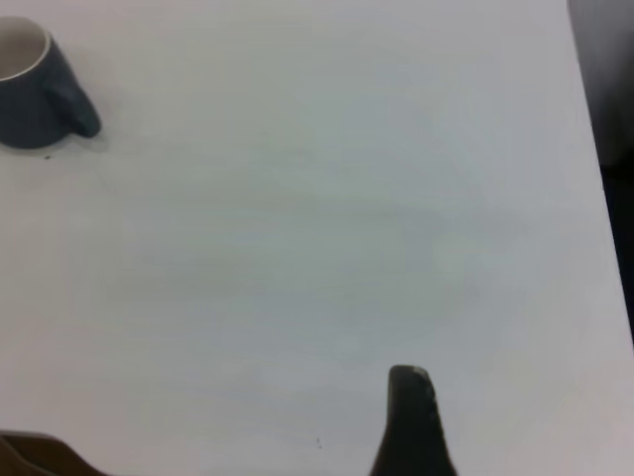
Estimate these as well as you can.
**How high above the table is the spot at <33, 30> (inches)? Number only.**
2.8

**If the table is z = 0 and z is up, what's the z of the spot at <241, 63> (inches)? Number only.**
0.0

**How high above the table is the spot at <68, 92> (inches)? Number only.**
2.2

